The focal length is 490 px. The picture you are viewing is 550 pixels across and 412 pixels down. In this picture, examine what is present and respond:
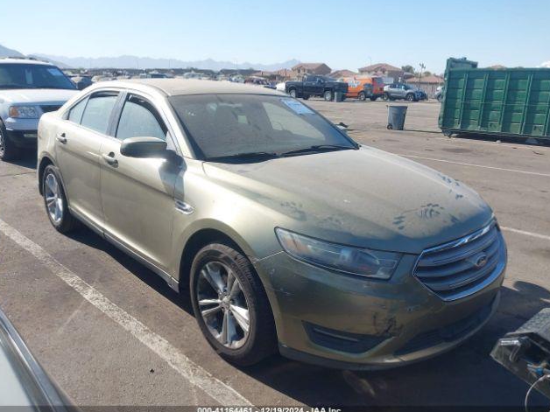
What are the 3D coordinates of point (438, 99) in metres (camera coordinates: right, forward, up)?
(15.53, 46.33, 10.16)

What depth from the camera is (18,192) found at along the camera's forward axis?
7.00 m

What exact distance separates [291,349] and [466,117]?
14729 mm

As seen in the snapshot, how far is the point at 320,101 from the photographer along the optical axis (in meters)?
36.2

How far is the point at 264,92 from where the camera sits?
4538mm

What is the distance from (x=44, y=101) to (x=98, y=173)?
5.32 m

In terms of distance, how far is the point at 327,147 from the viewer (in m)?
4.10

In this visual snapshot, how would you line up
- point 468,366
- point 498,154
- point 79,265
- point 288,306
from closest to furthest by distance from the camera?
point 288,306 → point 468,366 → point 79,265 → point 498,154

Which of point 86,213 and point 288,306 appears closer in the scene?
point 288,306

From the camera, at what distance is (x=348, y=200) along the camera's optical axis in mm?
2926

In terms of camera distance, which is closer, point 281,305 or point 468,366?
point 281,305

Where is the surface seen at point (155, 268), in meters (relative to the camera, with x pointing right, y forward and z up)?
(-0.90, 3.65, -0.47)

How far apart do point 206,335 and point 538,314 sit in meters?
1.98

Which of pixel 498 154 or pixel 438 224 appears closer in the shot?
pixel 438 224

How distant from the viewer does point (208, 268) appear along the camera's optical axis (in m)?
3.13

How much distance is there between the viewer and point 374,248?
8.49 feet

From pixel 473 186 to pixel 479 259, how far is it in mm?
5682

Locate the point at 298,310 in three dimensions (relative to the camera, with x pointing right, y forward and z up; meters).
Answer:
(0.13, 2.62, -0.57)

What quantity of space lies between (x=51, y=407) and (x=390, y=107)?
1804 centimetres

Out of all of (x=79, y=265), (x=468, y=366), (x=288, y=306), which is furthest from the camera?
(x=79, y=265)

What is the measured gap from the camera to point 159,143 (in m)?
3.40

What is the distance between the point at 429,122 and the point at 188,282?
20592mm

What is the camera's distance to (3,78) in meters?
9.46
